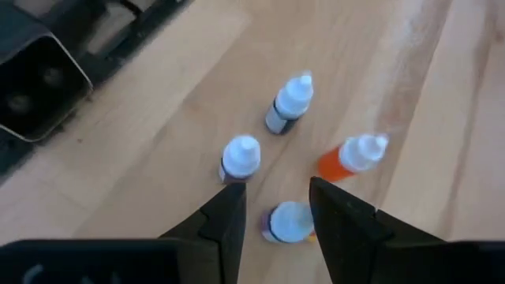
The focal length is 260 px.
Is the orange bottle seen at (x=355, y=157) most distant from the left or right edge of the photo?
Answer:
Left.
If you cut the photo in half but wanted to keep the orange bottle seen at (x=355, y=157), which half would you keep, left or right?
Answer:
Right.
Cutting away the image from the bottom up, is the orange bottle seen at (x=355, y=157) gone before the small white-capped bottle seen at (x=292, y=102)?
Answer:
Yes.
